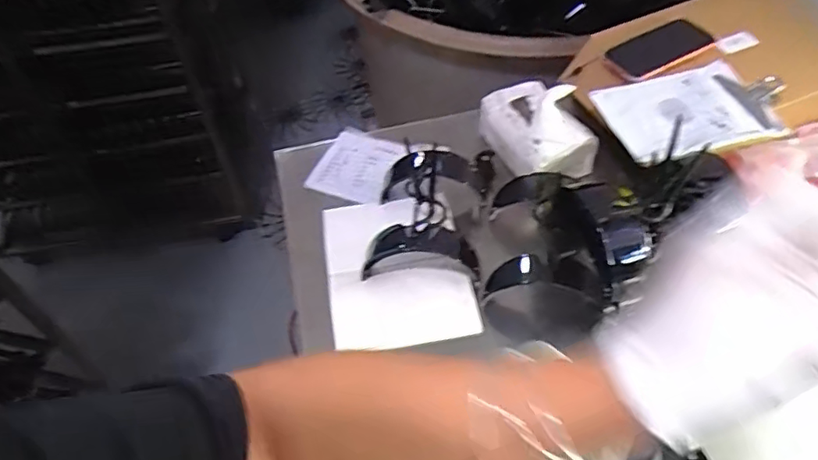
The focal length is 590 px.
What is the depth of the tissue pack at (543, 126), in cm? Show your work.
Edges: (479, 132), (593, 133)
Real size ≈ 16.1 cm
Size in the image = √((593 − 479)² + (133 − 132)²) = 114 px
Distance = focal length × real size / size in the image = 590 × 16.1 / 114 = 83.3 cm
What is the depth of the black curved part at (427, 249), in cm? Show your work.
Edges: (364, 260), (478, 263)
Real size ≈ 13.9 cm
Size in the image = √((478 − 364)² + (263 − 260)²) = 114 px
Distance = focal length × real size / size in the image = 590 × 13.9 / 114 = 71.9 cm
